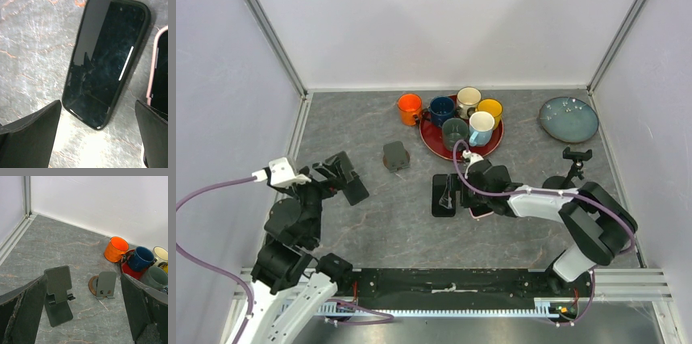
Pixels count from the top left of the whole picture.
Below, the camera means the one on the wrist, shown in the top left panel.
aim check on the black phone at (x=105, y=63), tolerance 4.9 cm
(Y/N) Y.
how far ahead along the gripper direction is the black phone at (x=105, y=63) 3.9 cm.
